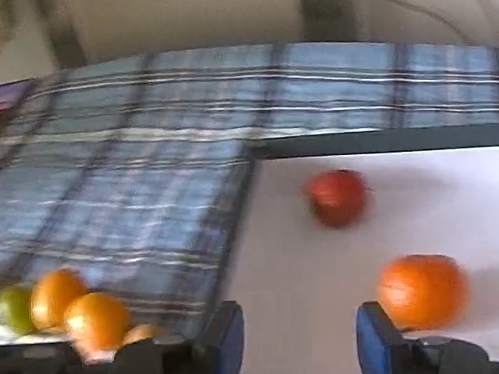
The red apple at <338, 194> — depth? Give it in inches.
12.9 inches
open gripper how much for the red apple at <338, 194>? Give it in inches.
1.3 inches
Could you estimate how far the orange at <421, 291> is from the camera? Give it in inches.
9.9 inches
